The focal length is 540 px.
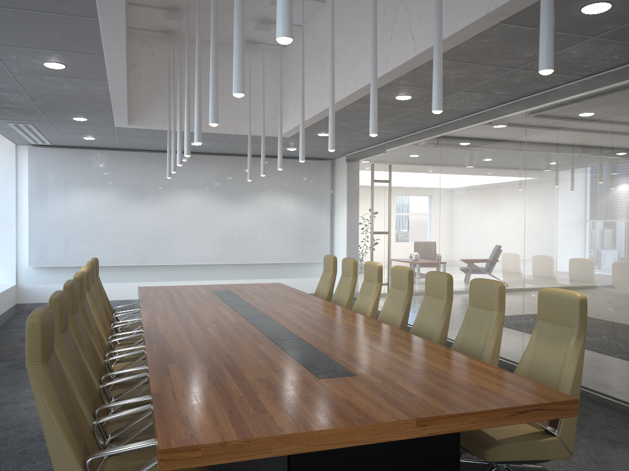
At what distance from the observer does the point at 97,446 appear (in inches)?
129

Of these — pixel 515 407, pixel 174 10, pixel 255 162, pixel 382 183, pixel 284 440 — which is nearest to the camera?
pixel 284 440

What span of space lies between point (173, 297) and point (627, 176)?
555 cm

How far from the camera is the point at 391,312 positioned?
6.32 metres

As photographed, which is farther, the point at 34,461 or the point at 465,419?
the point at 34,461

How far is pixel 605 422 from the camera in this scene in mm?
5210

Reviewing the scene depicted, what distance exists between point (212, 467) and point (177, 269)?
8.55 meters

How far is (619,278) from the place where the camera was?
556 centimetres

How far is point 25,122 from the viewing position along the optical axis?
347 inches

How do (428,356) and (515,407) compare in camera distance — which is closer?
(515,407)

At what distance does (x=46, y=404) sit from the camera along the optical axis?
9.07ft

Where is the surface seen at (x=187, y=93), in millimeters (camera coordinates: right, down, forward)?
(-1403, -1565, 5994)

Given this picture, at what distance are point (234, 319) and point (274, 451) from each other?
10.4 ft

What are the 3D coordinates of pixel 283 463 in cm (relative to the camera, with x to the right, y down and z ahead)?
(-24, 179, 427)

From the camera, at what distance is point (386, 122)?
8557 millimetres

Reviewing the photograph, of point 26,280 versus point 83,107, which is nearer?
point 83,107

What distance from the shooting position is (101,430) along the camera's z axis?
3530 millimetres

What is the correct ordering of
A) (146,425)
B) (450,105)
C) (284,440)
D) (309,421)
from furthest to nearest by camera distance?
(450,105), (146,425), (309,421), (284,440)

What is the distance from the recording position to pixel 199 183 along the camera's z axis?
40.3ft

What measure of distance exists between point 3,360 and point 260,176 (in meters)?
6.82

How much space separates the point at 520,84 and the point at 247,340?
4.25m

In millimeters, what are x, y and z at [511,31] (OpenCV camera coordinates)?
(1642, -1703, 4542)

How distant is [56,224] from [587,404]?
33.4 feet
